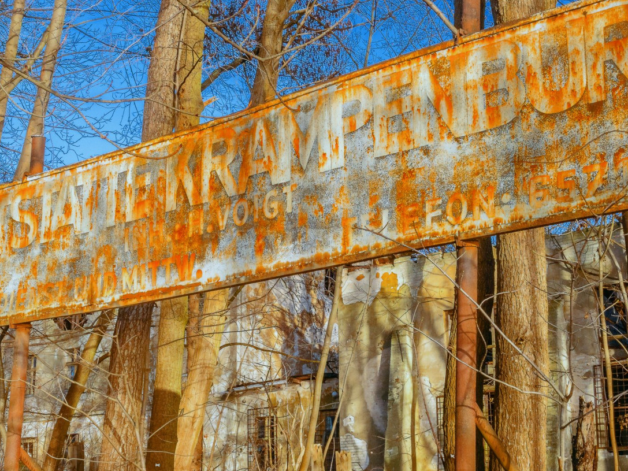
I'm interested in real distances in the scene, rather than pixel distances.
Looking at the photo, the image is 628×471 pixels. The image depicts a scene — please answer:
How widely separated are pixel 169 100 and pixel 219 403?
6.53 meters

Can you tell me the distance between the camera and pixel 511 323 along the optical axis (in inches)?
255

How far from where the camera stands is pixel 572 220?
277 cm

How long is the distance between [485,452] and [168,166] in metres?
4.10

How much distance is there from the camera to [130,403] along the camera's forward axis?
6721 mm

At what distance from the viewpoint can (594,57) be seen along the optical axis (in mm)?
2886

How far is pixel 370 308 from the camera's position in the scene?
63.2 feet

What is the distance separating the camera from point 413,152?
3255 millimetres

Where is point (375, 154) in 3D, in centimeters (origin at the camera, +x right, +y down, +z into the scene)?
(28, -36, 337)

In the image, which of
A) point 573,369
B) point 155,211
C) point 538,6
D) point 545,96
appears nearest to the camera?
point 545,96

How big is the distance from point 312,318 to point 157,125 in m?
15.8

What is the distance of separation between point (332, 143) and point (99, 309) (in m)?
1.74

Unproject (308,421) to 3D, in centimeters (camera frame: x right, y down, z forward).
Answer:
(-13, 483, 1988)

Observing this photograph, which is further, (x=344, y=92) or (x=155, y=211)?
(x=155, y=211)

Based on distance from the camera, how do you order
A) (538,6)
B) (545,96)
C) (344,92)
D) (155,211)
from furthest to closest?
(538,6), (155,211), (344,92), (545,96)

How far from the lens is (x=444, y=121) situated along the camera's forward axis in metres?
3.20

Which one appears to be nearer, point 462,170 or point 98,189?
point 462,170

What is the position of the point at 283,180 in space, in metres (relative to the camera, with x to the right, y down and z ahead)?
(-0.15, -0.27, 3.72)

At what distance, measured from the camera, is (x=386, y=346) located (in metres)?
18.8

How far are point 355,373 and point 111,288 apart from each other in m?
15.4

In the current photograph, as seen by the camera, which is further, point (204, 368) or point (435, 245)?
point (204, 368)

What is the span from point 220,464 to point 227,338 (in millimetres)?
3363

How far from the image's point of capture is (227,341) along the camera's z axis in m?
20.0
